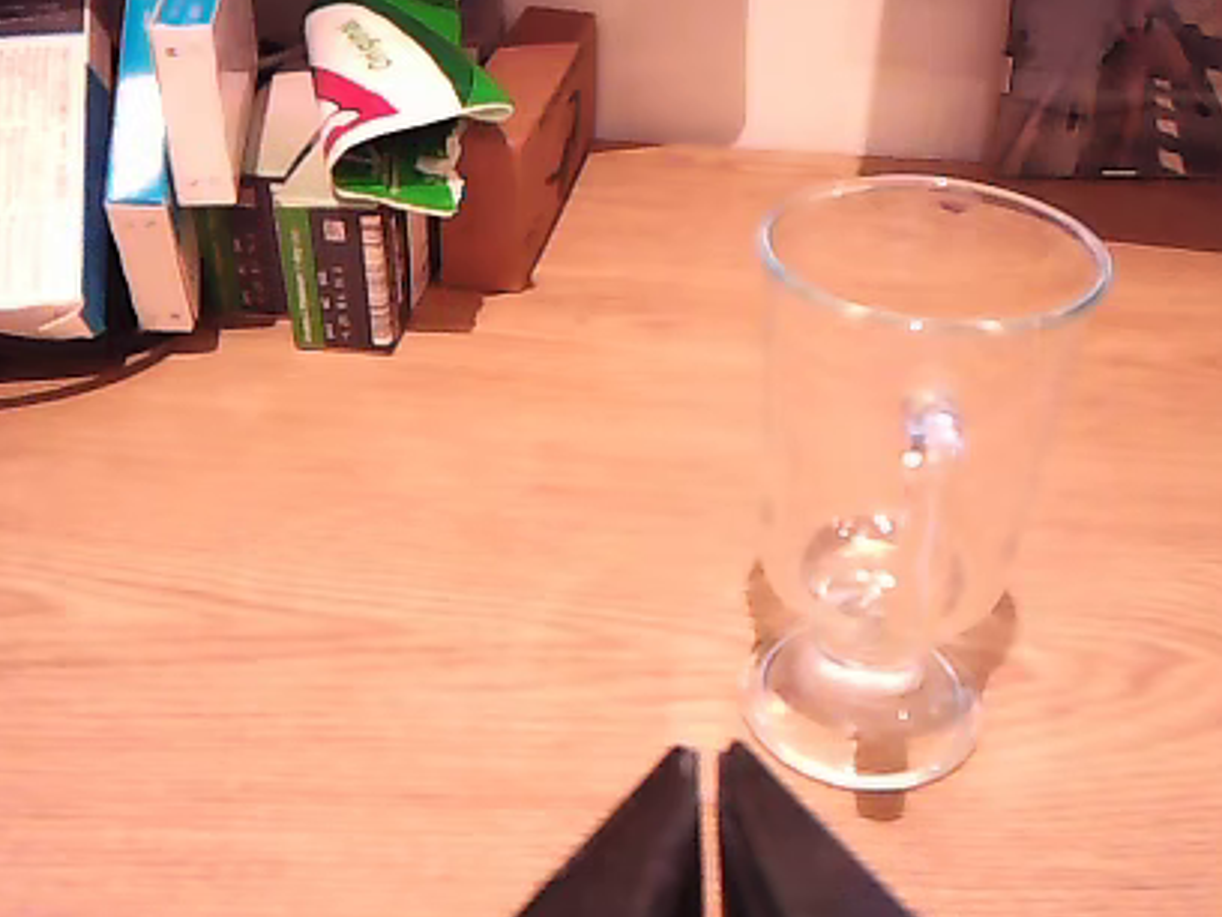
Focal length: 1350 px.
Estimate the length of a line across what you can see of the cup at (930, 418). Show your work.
Actual size ~ 12.5 cm
Endpoints: (921, 782), (936, 177)
Apparent size = sqrt((936 - 921)**2 + (782 - 177)**2) = 605 px
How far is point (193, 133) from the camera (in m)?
0.388
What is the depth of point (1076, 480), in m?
0.381
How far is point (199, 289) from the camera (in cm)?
42.3
